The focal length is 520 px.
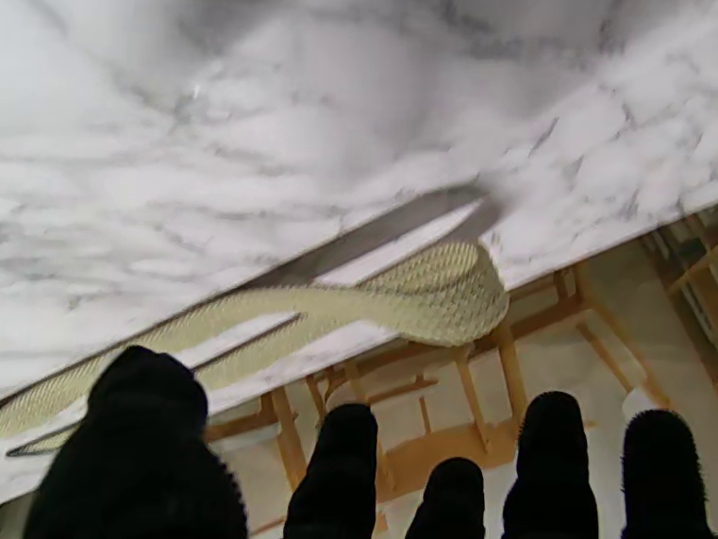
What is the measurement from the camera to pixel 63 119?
14.6 centimetres

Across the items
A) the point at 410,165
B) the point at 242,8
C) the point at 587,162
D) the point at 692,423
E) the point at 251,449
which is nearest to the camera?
the point at 242,8

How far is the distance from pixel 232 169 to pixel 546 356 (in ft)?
1.55

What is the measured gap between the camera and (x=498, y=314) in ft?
0.75

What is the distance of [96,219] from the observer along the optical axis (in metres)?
0.19

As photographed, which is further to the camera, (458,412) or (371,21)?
(458,412)

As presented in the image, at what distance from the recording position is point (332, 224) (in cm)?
22.8

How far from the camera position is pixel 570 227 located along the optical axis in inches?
11.91

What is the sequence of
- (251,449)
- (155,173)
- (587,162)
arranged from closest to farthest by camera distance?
(155,173) → (587,162) → (251,449)

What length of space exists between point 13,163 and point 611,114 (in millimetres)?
202

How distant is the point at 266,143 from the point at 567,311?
0.48m

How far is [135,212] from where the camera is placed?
0.619 ft

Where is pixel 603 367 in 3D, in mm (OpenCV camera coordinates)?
(269, 107, 531)

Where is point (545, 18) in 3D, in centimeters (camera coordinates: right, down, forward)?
(5.4, -7.2, 14.9)

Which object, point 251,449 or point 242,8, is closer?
point 242,8

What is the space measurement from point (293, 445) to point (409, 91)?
0.52 metres

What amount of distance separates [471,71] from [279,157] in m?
0.07

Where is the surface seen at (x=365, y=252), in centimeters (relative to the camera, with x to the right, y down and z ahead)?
(0.4, -0.8, 26.2)

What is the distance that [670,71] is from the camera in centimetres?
18.4

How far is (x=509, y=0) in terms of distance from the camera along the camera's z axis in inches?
5.56

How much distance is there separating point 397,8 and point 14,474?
0.55 meters

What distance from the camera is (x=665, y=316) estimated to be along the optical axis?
1.741 feet

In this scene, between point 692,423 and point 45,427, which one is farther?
point 692,423
